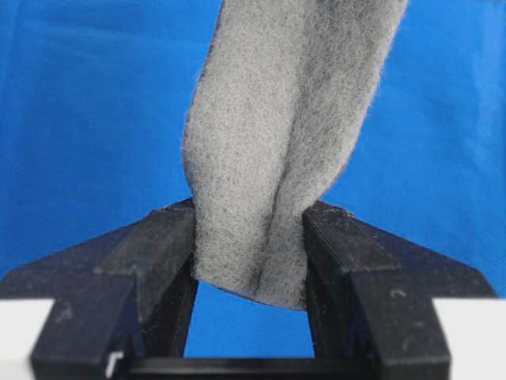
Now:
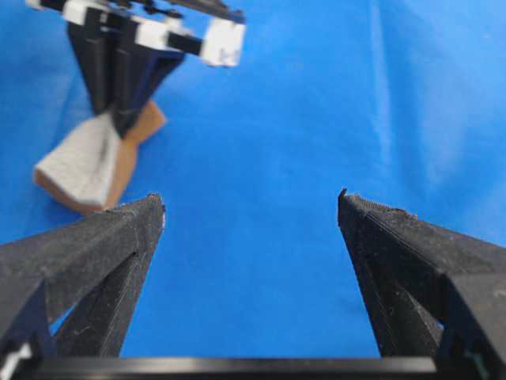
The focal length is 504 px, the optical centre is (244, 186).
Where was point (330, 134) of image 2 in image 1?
[416, 92]
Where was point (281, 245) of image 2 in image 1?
hidden
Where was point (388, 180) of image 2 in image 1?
[490, 174]
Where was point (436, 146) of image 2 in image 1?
out of view
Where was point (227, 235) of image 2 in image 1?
hidden
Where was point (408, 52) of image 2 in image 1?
out of view
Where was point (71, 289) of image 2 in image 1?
on the gripper
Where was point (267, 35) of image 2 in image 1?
out of view
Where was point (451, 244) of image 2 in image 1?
on the gripper
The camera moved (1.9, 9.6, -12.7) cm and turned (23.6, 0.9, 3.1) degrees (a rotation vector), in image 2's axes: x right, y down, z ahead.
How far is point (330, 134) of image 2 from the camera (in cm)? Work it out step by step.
Same point in image 1: (416, 92)
Lens distortion: small
With the camera's turn undone = (416, 92) rotated by (-23.6, -0.9, -3.1) degrees = (408, 293)
Shift in y = 293 − 134 = 159 px
Pixels from centre = 293 − 186 = 107 px
Depth = (focal length × move down − pixels from centre × move ahead) / shift = (504 × 9.6 − 107 × (-12.7)) / 159 = (4838.4 − (-1358.9)) / 159 = 6197.3 / 159 = 39.0 cm
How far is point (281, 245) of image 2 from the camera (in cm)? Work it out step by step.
Same point in image 1: hidden, so can't triangulate
Estimated depth ≈ 34.3 cm
